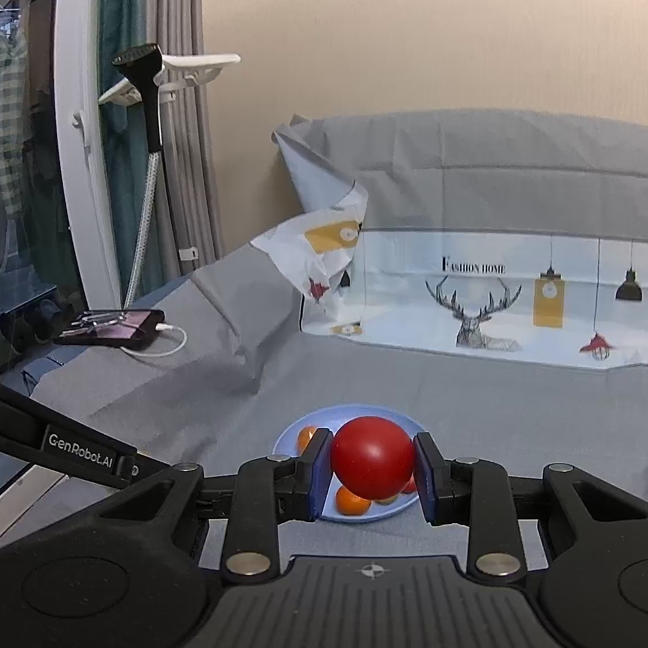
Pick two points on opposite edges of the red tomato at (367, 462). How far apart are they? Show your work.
Real size: about 2.5 cm
Edge pixels: (347, 488), (397, 426)
Apparent size = sqrt((397 - 347)^2 + (488 - 426)^2) = 80 px
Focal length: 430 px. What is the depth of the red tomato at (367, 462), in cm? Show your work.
Depth = focal length * real size / apparent size = 430 * 2.5 / 80 = 13.4 cm
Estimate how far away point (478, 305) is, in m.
0.831
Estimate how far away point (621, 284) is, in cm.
71.4
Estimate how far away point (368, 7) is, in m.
0.791
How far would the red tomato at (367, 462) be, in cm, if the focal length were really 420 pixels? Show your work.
Depth = focal length * real size / apparent size = 420 * 2.5 / 80 = 13.1 cm
